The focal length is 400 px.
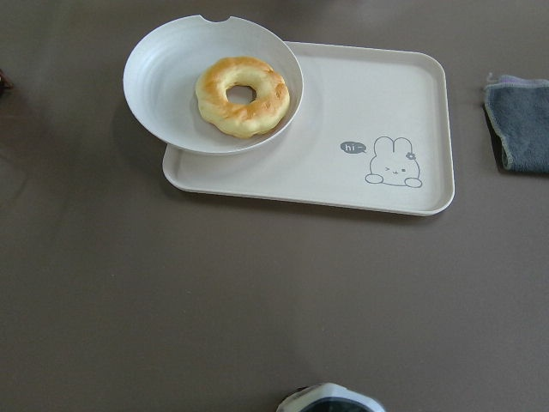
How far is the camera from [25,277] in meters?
0.383

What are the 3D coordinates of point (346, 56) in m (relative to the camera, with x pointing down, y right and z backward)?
(-0.186, 0.088, -0.497)

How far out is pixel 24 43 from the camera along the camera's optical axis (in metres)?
0.520

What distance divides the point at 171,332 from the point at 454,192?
0.315 m

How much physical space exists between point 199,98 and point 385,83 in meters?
0.223

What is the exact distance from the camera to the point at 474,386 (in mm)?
338

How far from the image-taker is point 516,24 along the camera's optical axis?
52.4cm

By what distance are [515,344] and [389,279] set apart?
121 mm

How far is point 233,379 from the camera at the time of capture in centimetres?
34.2

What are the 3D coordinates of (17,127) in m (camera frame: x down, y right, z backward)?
(-0.090, -0.300, -0.461)

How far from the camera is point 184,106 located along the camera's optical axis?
45.2 cm

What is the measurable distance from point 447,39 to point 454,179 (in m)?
0.211

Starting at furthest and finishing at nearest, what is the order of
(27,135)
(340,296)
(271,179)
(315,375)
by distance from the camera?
1. (27,135)
2. (271,179)
3. (340,296)
4. (315,375)

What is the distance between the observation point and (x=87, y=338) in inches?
14.09

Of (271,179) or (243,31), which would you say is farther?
(243,31)

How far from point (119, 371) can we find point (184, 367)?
5.6cm

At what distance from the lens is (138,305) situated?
371mm

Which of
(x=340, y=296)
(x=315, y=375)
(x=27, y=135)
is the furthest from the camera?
(x=27, y=135)

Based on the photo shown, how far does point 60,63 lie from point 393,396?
53.4 centimetres

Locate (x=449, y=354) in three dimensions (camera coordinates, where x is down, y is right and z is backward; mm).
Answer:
(132, 153, -350)

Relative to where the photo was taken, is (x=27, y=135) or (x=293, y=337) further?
(x=27, y=135)

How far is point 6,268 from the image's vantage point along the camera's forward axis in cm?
38.7

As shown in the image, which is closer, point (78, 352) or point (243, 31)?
point (78, 352)
